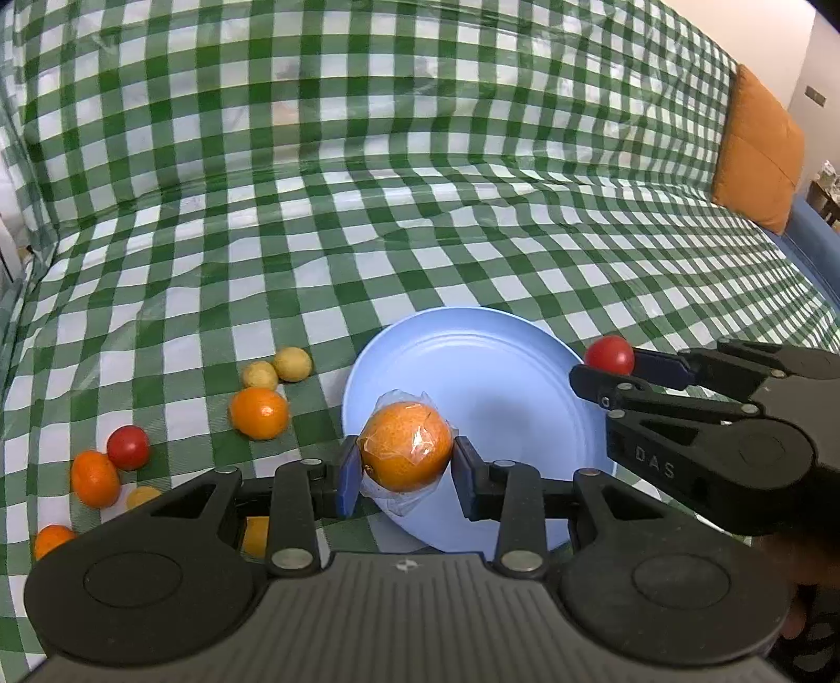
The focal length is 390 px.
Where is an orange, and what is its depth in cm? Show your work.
Location: (403, 442)
Endpoints: (370, 476), (439, 416)
Apparent span = √((439 − 370)² + (476 − 416)²) = 91 px
Actual span ≈ 3.5 cm
Distance = focal length × actual span ÷ apparent span = 390 × 3.5 ÷ 91 = 15.0 cm
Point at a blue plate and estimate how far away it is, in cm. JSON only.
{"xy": [494, 373], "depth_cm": 30.5}
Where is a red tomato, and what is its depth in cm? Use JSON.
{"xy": [126, 446], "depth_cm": 20.1}
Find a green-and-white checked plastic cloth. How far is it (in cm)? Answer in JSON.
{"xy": [237, 181], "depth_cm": 42.1}
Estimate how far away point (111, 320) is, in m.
0.275
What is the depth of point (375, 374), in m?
0.277
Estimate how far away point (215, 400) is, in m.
0.261
